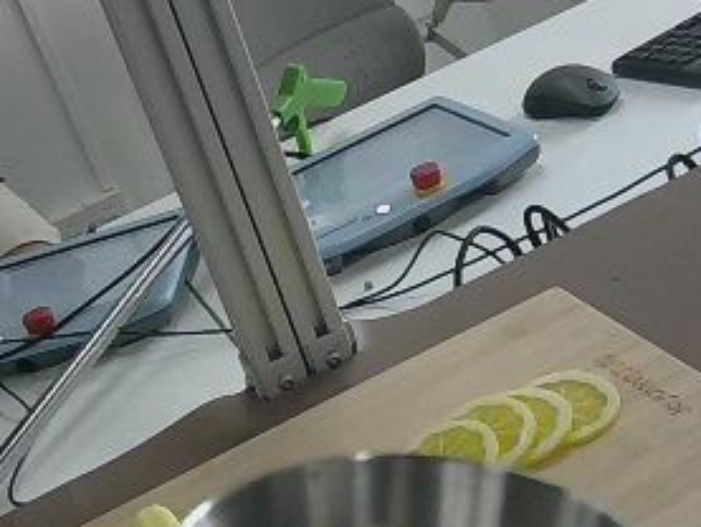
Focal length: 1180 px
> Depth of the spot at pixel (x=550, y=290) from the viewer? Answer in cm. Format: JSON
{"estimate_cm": 69.8}
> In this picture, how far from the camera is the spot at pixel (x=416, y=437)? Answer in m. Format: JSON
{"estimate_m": 0.605}
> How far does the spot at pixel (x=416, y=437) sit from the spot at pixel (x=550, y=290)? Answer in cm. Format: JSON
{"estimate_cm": 14.5}
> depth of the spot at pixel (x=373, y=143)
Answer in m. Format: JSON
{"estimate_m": 1.260}
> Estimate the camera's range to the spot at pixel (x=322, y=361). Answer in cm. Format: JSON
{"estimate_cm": 71.1}
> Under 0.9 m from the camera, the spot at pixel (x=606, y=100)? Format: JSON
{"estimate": false}
